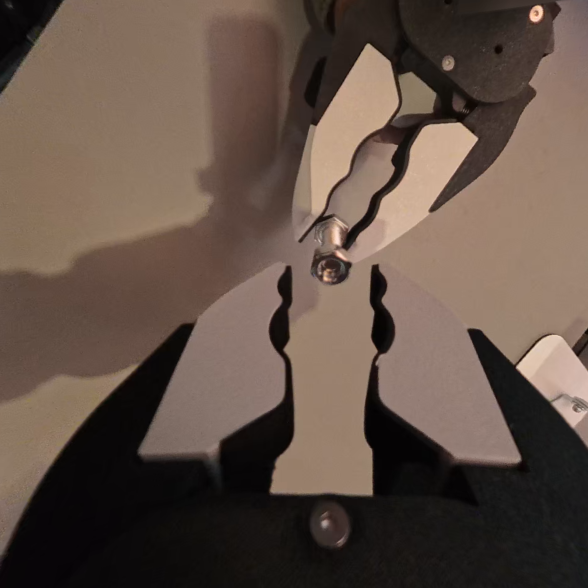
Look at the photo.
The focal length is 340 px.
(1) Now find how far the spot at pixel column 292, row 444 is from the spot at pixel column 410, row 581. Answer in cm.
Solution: In the real scene, the spot at pixel column 410, row 581 and the spot at pixel column 292, row 444 are separated by 32.9 centimeters, point to point.
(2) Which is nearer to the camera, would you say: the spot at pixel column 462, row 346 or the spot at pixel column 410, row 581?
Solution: Between the spot at pixel column 462, row 346 and the spot at pixel column 410, row 581, the lens is nearest to the spot at pixel column 410, row 581.
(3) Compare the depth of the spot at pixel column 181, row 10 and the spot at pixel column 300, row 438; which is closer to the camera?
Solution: Between the spot at pixel column 181, row 10 and the spot at pixel column 300, row 438, the one closer to the camera is the spot at pixel column 181, row 10.
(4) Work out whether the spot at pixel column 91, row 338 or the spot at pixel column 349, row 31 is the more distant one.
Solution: Of the spot at pixel column 91, row 338 and the spot at pixel column 349, row 31, the one farther from the camera is the spot at pixel column 91, row 338.
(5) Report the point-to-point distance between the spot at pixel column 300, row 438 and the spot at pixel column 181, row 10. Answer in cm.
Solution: Measured in 3D, the distance from the spot at pixel column 300, row 438 to the spot at pixel column 181, row 10 is 36.8 centimeters.
